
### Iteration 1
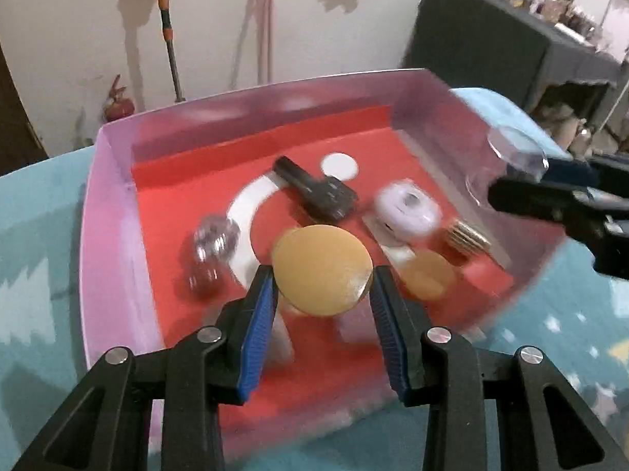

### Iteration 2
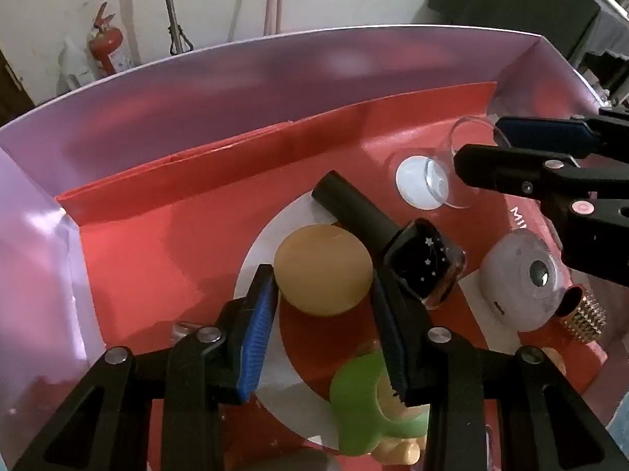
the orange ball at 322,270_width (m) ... 0.037
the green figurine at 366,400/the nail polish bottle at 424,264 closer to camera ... green figurine
